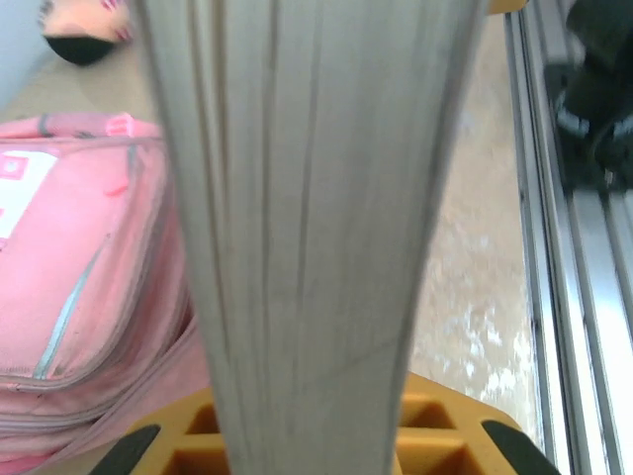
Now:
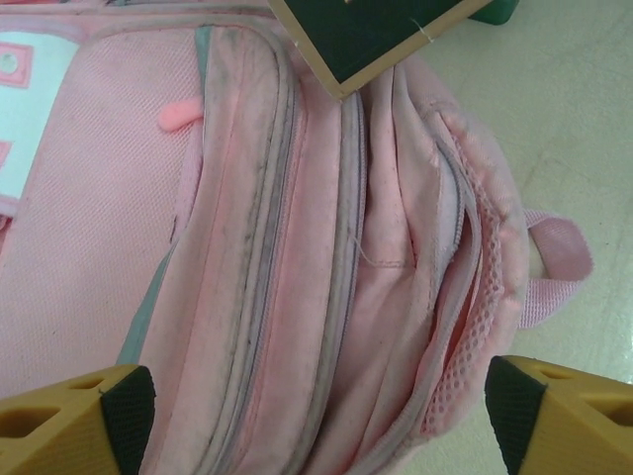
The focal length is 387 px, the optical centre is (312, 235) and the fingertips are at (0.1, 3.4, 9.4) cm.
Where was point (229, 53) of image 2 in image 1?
[145, 156]
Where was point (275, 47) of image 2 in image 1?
[166, 153]
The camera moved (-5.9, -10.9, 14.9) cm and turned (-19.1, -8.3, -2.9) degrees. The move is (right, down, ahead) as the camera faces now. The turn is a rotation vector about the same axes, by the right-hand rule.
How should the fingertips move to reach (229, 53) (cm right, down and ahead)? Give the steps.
Match in image 1: (145, 156)
Lens distortion: small
Without the rotation = (145, 156) rotated by (19.1, 8.3, 2.9) degrees = (198, 6)
Parallax in y = 6 - 53 = -47 px
Pixels from centre = 6 - 235 = -229 px
Depth = (focal length · move down - pixels from centre · move ahead) / parallax = (387 · (-10.9) - (-229) · 14.9) / (-47) = (-4218.3 - (-3412.1)) / (-47) = -806.2 / (-47) = 17.2 cm
Right of the camera = (x - centre x) · depth / focal length = (229 - 312) · 17.2 / 387 = -3.7 cm
Down from the camera = (y - centre y) · depth / focal length = (53 - 235) · 17.2 / 387 = -8.1 cm
From the fingertips = (right, down, depth) - fingertips = (-3.7, -8.1, 17.2) - (0.1, 3.4, 9.4) = (-3.8, -11.5, 7.8) cm
Would closing now pinch that exact spot? no
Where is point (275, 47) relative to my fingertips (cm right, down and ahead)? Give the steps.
Match in image 1: (166, 153)
Lens distortion: small
Without the rotation = (166, 153) rotated by (19.1, 8.3, 2.9) degrees = (220, 2)
Parallax in x = 220 - 275 = -55 px
Pixels from centre = 220 - 312 = -92 px
Depth = (focal length · move right - pixels from centre · move ahead) / parallax = (387 · (-5.9) - (-92) · 14.9) / (-55) = (-2283.3 - (-1370.8)) / (-55) = -912.5 / (-55) = 16.6 cm
Right of the camera = (x - centre x) · depth / focal length = (275 - 312) · 16.6 / 387 = -1.6 cm
Down from the camera = (y - centre y) · depth / focal length = (47 - 235) · 16.6 / 387 = -8.1 cm
From the fingertips = (right, down, depth) - fingertips = (-1.6, -8.1, 16.6) - (0.1, 3.4, 9.4) = (-1.7, -11.5, 7.2) cm
Would closing now pinch that exact spot? no
